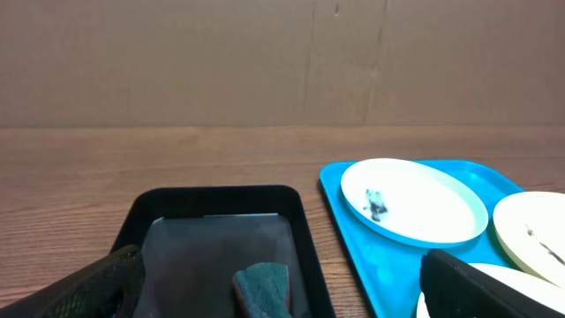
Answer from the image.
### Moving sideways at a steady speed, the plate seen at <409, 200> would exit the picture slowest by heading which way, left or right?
Left

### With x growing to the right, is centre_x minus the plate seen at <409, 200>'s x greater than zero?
No

